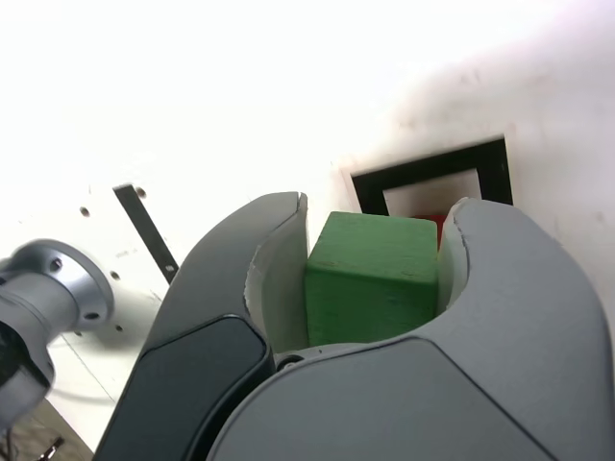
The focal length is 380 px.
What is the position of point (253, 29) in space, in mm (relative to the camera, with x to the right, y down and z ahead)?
(-32, -124, 229)

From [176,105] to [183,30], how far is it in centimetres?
4.8

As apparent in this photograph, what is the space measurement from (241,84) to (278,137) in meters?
0.042

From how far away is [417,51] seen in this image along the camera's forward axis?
216mm

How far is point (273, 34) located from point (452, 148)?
132 mm

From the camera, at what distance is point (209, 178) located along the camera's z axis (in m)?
0.283

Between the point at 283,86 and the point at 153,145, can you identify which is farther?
the point at 153,145

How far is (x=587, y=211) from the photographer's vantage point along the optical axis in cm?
23.8

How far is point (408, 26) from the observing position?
0.211m

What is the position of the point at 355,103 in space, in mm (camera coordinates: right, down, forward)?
(32, -81, 237)

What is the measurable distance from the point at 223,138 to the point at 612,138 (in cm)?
24.2

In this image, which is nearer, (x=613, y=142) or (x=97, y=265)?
(x=613, y=142)

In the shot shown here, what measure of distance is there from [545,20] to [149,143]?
0.858 ft

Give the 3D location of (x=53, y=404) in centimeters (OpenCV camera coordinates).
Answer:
(-33.2, 23.0, 49.0)

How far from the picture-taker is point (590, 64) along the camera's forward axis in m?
0.202

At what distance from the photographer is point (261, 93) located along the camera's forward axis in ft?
0.806

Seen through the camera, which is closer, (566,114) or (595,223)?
(566,114)

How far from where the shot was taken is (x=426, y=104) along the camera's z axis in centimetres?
22.8

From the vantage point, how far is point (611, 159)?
221 mm

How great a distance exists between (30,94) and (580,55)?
0.366m

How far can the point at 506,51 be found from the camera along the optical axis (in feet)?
0.679

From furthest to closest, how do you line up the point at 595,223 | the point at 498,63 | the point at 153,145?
the point at 153,145 → the point at 595,223 → the point at 498,63

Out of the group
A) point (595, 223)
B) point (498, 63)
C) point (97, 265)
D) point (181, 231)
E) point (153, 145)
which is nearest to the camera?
point (498, 63)
